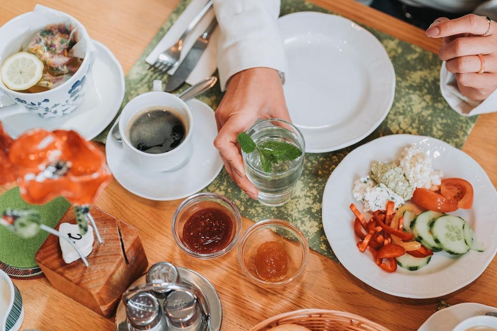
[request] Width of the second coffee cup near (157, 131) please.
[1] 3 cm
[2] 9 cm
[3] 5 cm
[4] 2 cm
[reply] 2
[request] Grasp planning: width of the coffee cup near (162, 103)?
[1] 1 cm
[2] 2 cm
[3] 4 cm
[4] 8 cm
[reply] 4
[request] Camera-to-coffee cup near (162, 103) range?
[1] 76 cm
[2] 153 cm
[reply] 1
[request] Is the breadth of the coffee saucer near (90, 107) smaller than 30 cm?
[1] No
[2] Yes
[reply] 2
